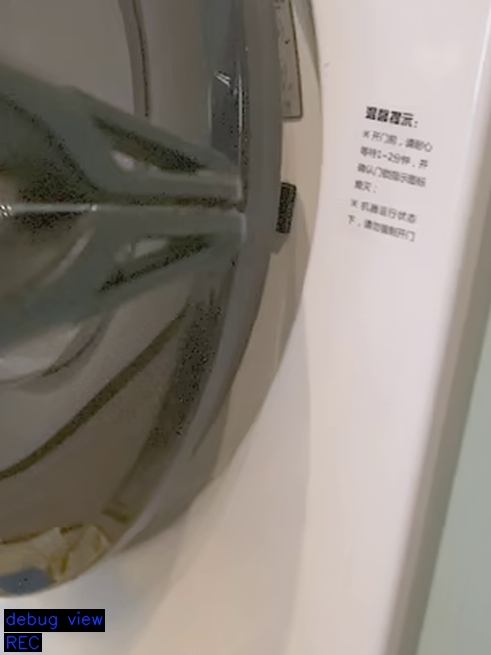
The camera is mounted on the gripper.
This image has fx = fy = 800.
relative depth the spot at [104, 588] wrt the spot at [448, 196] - 0.168 metres
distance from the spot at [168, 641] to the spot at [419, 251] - 0.238 metres
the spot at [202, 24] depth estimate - 0.284 metres
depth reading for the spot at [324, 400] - 0.320 metres
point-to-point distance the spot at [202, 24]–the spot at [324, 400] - 0.152 metres
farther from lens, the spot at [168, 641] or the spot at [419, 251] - The spot at [168, 641]
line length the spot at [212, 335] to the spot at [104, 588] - 0.202 metres
